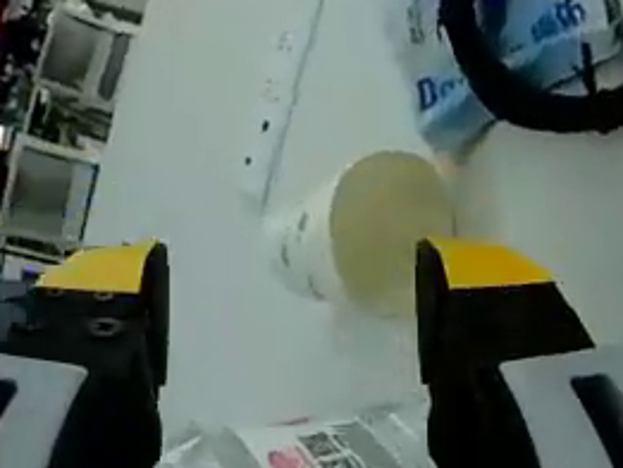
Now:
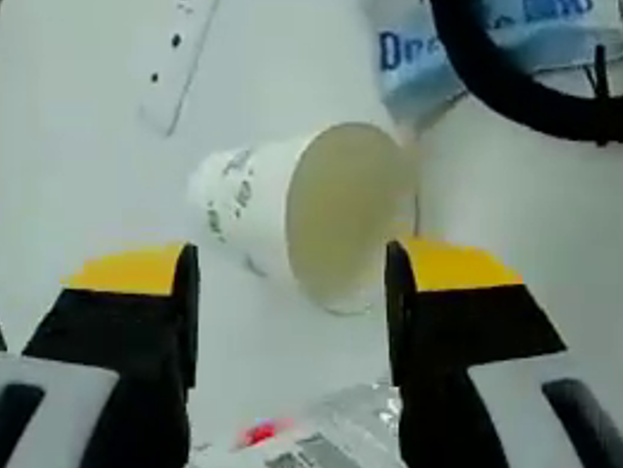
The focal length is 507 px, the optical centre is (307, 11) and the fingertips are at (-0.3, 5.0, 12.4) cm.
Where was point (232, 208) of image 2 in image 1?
[295, 238]
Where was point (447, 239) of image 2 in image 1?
[480, 242]
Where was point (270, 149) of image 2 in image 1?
[324, 186]
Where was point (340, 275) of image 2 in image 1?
[385, 284]
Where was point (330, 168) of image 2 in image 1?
[366, 190]
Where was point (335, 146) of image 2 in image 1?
[368, 171]
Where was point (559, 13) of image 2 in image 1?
[559, 29]
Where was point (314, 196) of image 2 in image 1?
[354, 209]
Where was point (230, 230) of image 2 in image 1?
[295, 259]
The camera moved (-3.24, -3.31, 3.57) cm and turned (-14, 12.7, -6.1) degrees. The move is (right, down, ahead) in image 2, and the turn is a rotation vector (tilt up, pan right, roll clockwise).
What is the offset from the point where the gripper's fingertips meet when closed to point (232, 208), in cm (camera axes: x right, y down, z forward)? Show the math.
Same point in image 1: (295, 238)
Lens distortion: large, but it mostly cancels out here
Corrected for the turn = (295, 238) rotated by (14, -12.7, 6.1) degrees = (168, 98)
Disparity in y = 98 - 208 = -110 px
Pixels from centre = 98 - 11 = 87 px
Depth = (focal length * move down - pixels from centre * move ahead) / disparity = (507 * (-3.31) - 87 * 3.57) / (-110) = (-1678.17 - 310.59) / (-110) = -1988.76 / (-110) = 18.1 cm
Right of the camera ~ -2.8 cm
Down from the camera ~ 7.5 cm
Offset = (right, down, depth) - fingertips = (-2.8, 7.5, 18.1) - (-0.3, 5.0, 12.4) = (-2.5, 2.5, 5.7) cm
Would the fingertips close on that exact spot? no
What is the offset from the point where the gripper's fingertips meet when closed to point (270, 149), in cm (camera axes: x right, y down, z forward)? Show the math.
Same point in image 1: (324, 186)
Lens distortion: small
Corrected for the turn = (324, 186) rotated by (14, -12.7, 6.1) degrees = (200, 52)
Disparity in y = 52 - 149 = -97 px
Pixels from centre = 52 - 11 = 41 px
Depth = (focal length * move down - pixels from centre * move ahead) / disparity = (507 * (-3.31) - 41 * 3.57) / (-97) = (-1678.17 - 146.37) / (-97) = -1824.54 / (-97) = 18.8 cm
Right of the camera ~ -1.4 cm
Down from the camera ~ 5.3 cm
Offset = (right, down, depth) - fingertips = (-1.4, 5.3, 18.8) - (-0.3, 5.0, 12.4) = (-1.1, 0.3, 6.4) cm
Would the fingertips close on that exact spot? no
